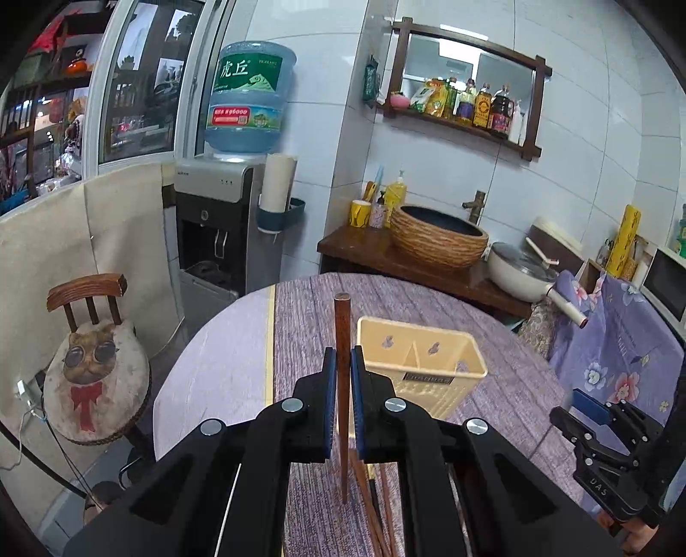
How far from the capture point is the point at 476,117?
82.0cm

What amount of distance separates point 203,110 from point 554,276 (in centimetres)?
140.3

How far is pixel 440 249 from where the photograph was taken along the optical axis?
79.6 cm

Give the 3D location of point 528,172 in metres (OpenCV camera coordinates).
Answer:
(0.845, -0.525, 0.900)

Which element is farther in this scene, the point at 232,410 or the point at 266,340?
the point at 266,340

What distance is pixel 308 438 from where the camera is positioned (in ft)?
0.208

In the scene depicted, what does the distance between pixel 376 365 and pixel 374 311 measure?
345 millimetres

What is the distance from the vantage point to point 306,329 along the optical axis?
48.1cm

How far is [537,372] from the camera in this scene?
0.462 m

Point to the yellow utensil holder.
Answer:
[422,364]

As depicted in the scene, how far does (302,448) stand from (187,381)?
0.355 meters

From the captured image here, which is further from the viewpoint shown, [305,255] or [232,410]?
[305,255]

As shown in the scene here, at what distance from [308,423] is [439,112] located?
117.4 cm

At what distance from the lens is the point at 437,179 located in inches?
42.10

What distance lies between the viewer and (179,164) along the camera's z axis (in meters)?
0.664

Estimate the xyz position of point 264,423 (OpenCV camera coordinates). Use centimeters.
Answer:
(-2.2, 3.7, 6.3)

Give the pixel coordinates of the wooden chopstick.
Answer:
[342, 386]

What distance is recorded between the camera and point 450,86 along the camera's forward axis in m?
0.792

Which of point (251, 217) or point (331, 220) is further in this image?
point (331, 220)
